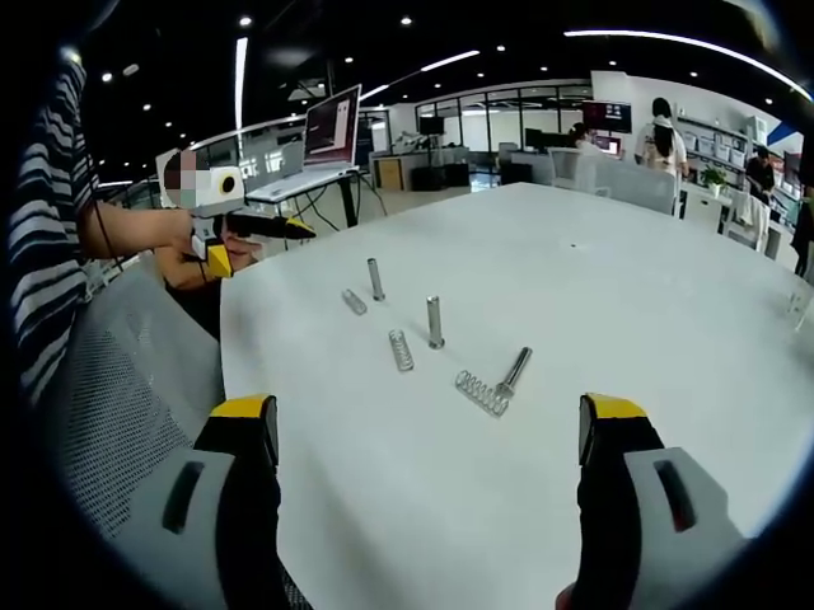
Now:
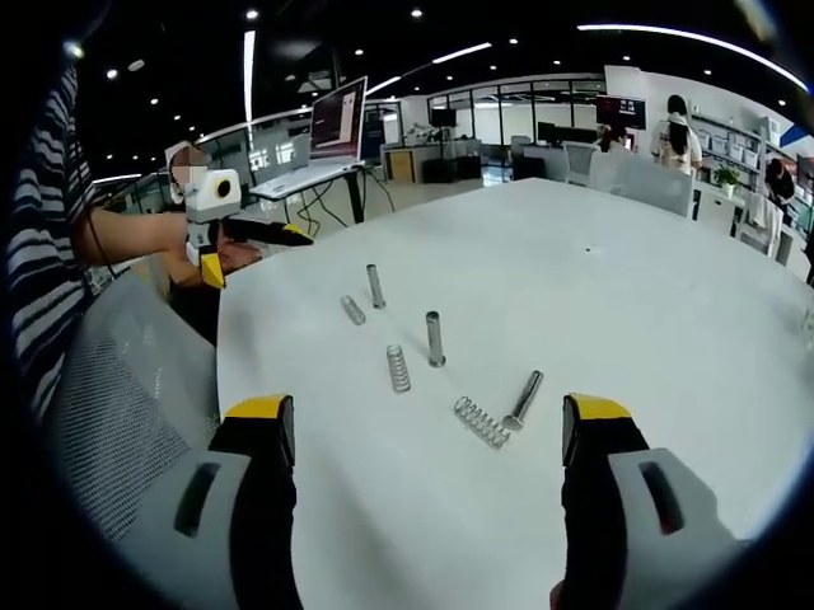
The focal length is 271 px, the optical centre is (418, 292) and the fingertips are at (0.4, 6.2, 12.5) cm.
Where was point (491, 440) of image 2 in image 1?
[492, 409]
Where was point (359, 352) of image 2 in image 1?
[361, 339]
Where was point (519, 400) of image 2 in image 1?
[511, 370]
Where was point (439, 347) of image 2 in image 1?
[438, 331]
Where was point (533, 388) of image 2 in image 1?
[523, 361]
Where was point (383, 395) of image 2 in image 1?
[386, 376]
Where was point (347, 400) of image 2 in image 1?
[353, 382]
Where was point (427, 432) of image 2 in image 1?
[431, 405]
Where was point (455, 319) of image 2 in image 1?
[451, 308]
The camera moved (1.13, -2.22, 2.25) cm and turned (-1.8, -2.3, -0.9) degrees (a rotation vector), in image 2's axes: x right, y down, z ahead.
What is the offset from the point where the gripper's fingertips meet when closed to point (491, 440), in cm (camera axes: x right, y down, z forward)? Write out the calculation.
Match in image 1: (492, 409)
Lens distortion: too large to triangulate
Depth by eye ≈ 17.9 cm
Right of the camera ≈ 5.6 cm
Down from the camera ≈ 11.3 cm
From the fingertips = (right, down, depth) - fingertips = (5.6, 11.3, 17.9) - (0.4, 6.2, 12.5) = (5.2, 5.1, 5.4) cm
Is that point where the fingertips would close? no
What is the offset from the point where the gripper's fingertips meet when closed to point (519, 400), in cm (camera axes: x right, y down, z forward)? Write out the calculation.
Match in image 1: (511, 370)
Lens distortion: too large to triangulate
Depth by eye ≈ 20.5 cm
Right of the camera ≈ 8.6 cm
Down from the camera ≈ 9.2 cm
From the fingertips = (right, down, depth) - fingertips = (8.6, 9.2, 20.5) - (0.4, 6.2, 12.5) = (8.2, 3.0, 8.0) cm
Is that point where the fingertips would close? no
